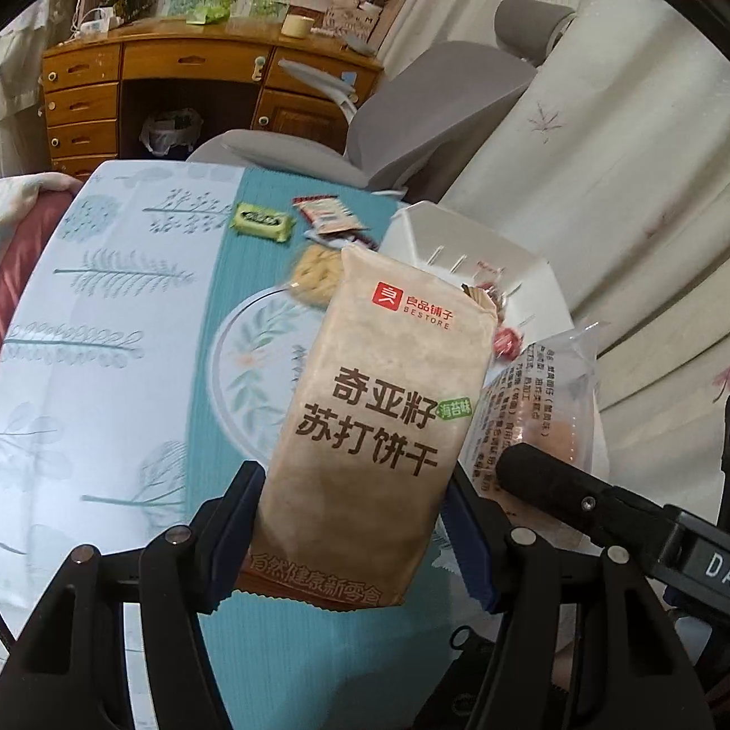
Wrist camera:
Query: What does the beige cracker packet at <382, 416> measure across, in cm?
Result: 5.6 cm
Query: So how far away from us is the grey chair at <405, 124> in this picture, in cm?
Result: 55.8 cm
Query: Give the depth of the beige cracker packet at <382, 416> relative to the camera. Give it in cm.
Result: 10.6 cm
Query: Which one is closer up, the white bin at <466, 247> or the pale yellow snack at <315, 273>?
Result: the pale yellow snack
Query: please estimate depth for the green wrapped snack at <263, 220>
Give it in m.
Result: 0.358 m
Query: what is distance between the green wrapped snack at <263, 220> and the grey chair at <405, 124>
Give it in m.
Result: 0.450 m
